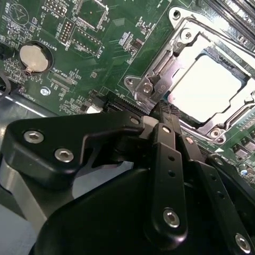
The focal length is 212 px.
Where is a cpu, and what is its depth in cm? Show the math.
Location: (209, 87)
Edge pixels: (187, 114), (224, 67)
Size in pixels = √((224 − 187)² + (114 − 67)²) = 60 px
Physical size ≈ 4.4 cm
Depth = focal length × physical size ÷ size in pixels = 212 × 4.4 ÷ 60 = 15.5 cm
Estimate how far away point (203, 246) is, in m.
0.066
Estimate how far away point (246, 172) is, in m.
0.200
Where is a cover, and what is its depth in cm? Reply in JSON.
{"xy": [191, 54], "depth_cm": 13.9}
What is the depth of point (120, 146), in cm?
10.5
